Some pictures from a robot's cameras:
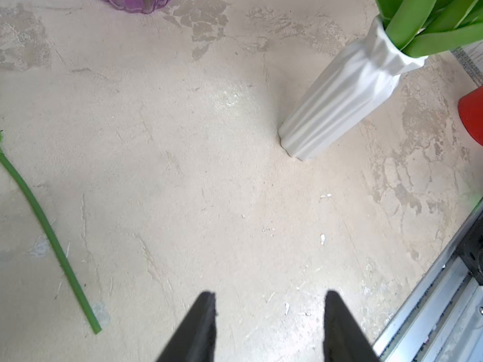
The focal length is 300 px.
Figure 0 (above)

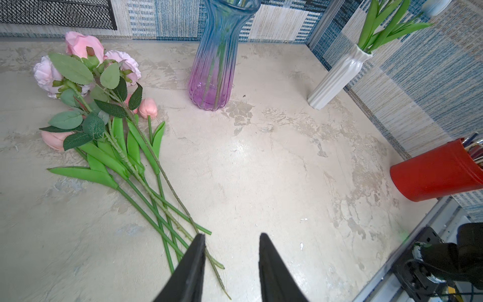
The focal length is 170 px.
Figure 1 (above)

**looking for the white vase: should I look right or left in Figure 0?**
right

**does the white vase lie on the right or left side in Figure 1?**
right

